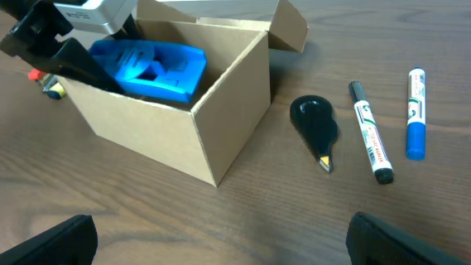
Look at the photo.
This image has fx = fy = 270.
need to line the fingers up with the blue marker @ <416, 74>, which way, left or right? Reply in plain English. The blue marker @ <416, 74> lies to the gripper's right.
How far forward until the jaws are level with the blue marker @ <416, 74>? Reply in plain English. Along the tool axis, the blue marker @ <416, 74> sits beyond the tool tip by 239 millimeters.
